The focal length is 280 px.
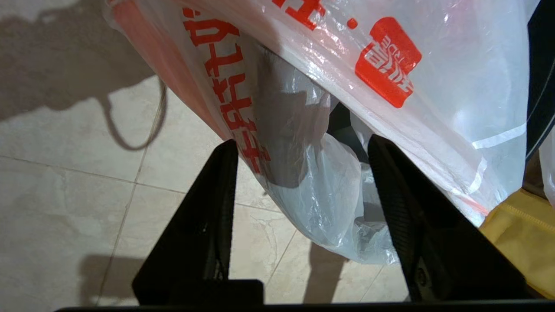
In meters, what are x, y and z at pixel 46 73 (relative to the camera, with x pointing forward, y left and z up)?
(0.331, 0.272, 0.100)

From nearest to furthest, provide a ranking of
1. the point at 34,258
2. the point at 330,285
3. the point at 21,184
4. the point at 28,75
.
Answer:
the point at 28,75 < the point at 21,184 < the point at 34,258 < the point at 330,285

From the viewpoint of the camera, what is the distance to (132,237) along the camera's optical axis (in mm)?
453

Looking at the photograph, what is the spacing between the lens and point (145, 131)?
0.393 m

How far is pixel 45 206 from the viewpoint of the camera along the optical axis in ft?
1.286

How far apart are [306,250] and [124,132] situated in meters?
0.410

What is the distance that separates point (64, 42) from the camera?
0.324 meters

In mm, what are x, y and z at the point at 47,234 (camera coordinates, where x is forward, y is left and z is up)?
(409, 335, -111)

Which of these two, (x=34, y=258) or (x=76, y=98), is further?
(x=34, y=258)

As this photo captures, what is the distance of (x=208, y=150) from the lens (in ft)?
1.423

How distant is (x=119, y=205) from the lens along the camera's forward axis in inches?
16.69

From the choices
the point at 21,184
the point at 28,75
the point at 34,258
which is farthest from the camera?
the point at 34,258

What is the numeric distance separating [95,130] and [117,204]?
0.117 m

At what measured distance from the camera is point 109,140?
38.3 centimetres

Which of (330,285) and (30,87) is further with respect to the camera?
(330,285)

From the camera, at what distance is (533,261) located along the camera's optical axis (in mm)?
592

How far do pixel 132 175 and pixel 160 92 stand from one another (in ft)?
0.430

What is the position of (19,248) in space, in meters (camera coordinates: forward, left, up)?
(0.405, 0.371, -0.130)

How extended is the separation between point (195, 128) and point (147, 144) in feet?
0.231

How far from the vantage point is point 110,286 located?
478 millimetres

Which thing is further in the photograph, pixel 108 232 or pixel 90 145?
pixel 108 232

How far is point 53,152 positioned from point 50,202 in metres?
0.077

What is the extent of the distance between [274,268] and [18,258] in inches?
16.42
